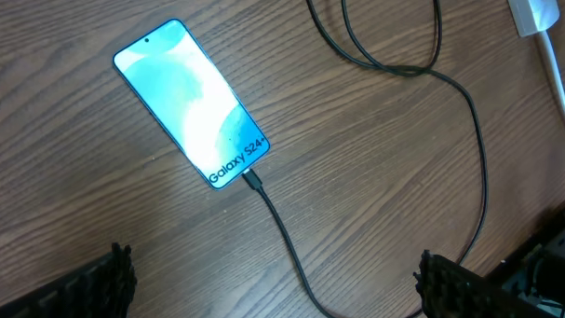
How far away does the point at column 289, row 164 sit from the point where this was shot in cm? A rough figure will do. It's roughly 33 centimetres from the lens.
Please tell me the depth of the point at column 152, row 179 as seen from the camera. Use cm. A rough figure will do. Maybe 29 centimetres.
what is distance of the point at column 193, row 34 to the camera
Use cm. A rough figure will do. Roughly 30 centimetres.
Estimate how far the point at column 289, row 164 lies from the point at column 289, row 76 in the physical scene. Use cm. A rough figure will do. Looks like 10 centimetres.
Distance of the point at column 152, row 179 relative to the point at column 313, row 187 in cm? A rough figure will do. The distance is about 17 centimetres.
Depth estimate for the point at column 313, row 187, please. Use cm. A rough figure will do. Looks like 35 centimetres.
Any idea how far the point at column 193, row 34 is from the point at column 272, row 114 in cm? A rough figure will do. That's roughly 11 centimetres.
What's the z-distance of the point at column 289, row 76 from the camera in cm? A rough figure will do. About 33 centimetres from the camera.
